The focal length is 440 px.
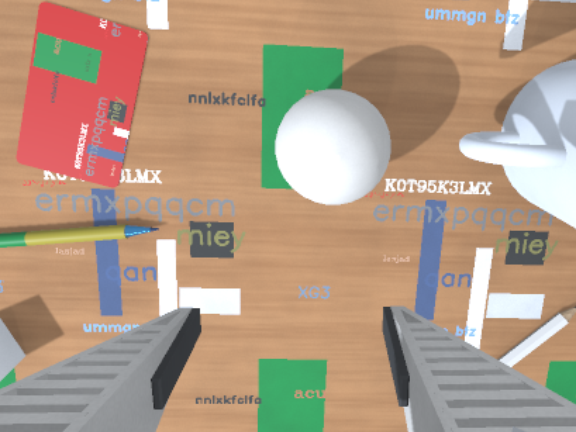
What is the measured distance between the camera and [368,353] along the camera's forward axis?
284 mm

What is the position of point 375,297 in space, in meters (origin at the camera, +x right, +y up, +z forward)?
(0.055, -0.050, 0.272)

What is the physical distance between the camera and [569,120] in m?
0.17

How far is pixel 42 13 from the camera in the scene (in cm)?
23.0

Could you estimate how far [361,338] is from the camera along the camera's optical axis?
0.28 meters

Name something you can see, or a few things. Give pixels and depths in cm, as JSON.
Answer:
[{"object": "pen", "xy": [49, 237], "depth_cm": 26.0}, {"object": "card", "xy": [80, 94], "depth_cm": 24.2}, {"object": "pencil", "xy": [538, 337], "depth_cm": 26.8}, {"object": "ball", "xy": [333, 147], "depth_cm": 18.8}]

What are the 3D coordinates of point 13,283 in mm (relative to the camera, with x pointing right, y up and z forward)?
(-155, -38, 279)

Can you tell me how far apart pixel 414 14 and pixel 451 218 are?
11.7 centimetres

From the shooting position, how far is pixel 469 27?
220 mm

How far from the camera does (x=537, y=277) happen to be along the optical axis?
263 mm

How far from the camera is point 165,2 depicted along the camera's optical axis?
226 millimetres

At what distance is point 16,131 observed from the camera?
0.25 meters
